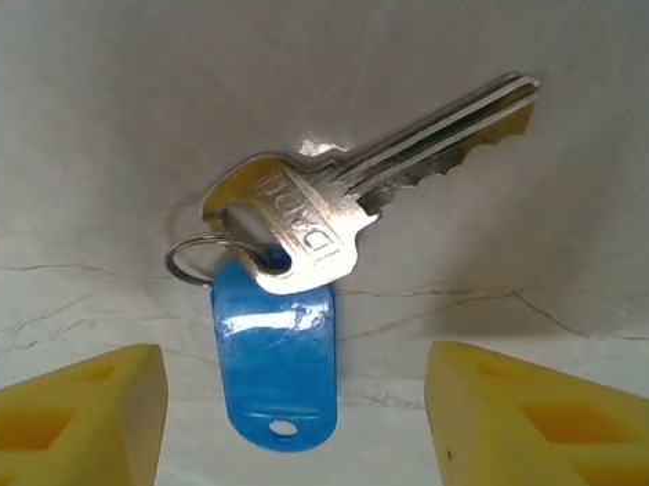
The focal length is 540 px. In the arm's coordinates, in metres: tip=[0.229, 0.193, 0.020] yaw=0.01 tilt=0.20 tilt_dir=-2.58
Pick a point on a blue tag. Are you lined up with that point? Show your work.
Blue tag: pixel (271, 344)
Going straight down, the gripper lands at: (298, 346)
Gap right in the picture: about -0.005 m
Gap up in the picture: about 0.000 m
Picture right, in the arm's axes = (cos(yaw), sin(yaw)) = (cos(0.01), sin(0.01)) = (1.000, 0.010)
Picture up, in the arm's axes = (-sin(yaw), cos(yaw)) = (-0.010, 1.000)
Move = gap right * picture right + gap up * picture up = -0.005 * (1.000, 0.010) + 0.000 * (-0.010, 1.000) = (-0.005, 0.000) m
Target = tip + move = (0.229, 0.193) + (-0.005, 0.000) = (0.224, 0.193) m
Distance to move = sqrt((-0.005)^2 + 0.000^2) = 0.005 m
Lined up (within 0.02 m)? 0.005 < 0.02, so yes
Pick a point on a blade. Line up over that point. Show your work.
Blade: pixel (443, 130)
Going straight down, the gripper lands at: (298, 346)
Gap right in the picture: about 0.019 m
Gap up in the picture: about 0.043 m
Picture right, in the arm's axes = (cos(yaw), sin(yaw)) = (cos(0.01), sin(0.01)) = (1.000, 0.010)
Picture up, in the arm's axes = (-sin(yaw), cos(yaw)) = (-0.010, 1.000)
Move = gap right * picture right + gap up * picture up = 0.019 * (1.000, 0.010) + 0.043 * (-0.010, 1.000) = (0.019, 0.043) m
Target = tip + move = (0.229, 0.193) + (0.019, 0.043) = (0.248, 0.236) m
Distance to move = sqrt(0.019^2 + 0.043^2) = 0.047 m
Lined up already (within 0.02 m)? 0.047 >= 0.02, so no
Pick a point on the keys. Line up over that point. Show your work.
Keys: pixel (289, 220)
Going straight down, the gripper lands at: (298, 346)
Gap right in the picture: about -0.002 m
Gap up in the picture: about 0.026 m
Picture right, in the arm's axes = (cos(yaw), sin(yaw)) = (cos(0.01), sin(0.01)) = (1.000, 0.010)
Picture up, in the arm's axes = (-sin(yaw), cos(yaw)) = (-0.010, 1.000)
Move = gap right * picture right + gap up * picture up = -0.002 * (1.000, 0.010) + 0.026 * (-0.010, 1.000) = (-0.002, 0.026) m
Target = tip + move = (0.229, 0.193) + (-0.002, 0.026) = (0.227, 0.219) m
Distance to move = sqrt((-0.002)^2 + 0.026^2) = 0.026 m
Lined up already (within 0.02 m)? 0.026 >= 0.02, so no
